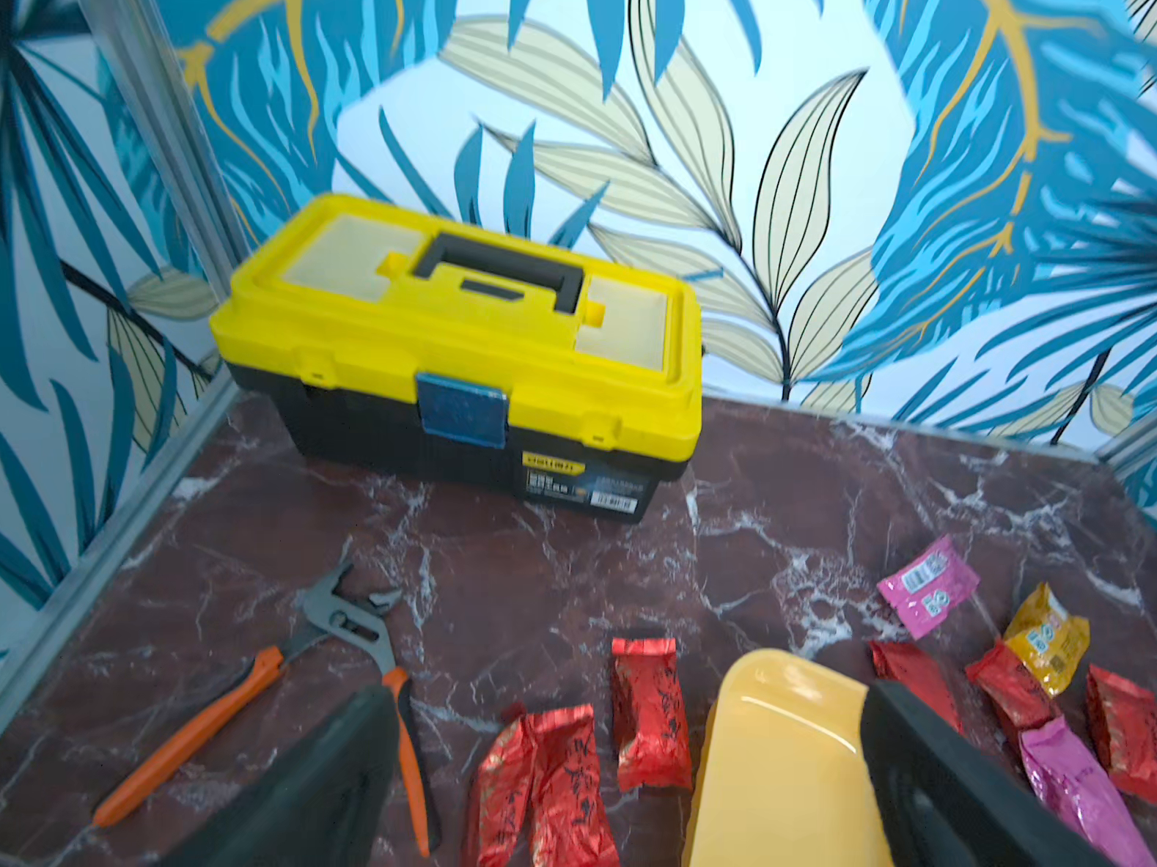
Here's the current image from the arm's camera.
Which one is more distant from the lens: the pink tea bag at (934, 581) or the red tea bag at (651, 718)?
the pink tea bag
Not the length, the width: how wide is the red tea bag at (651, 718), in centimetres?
approximately 4.9 cm
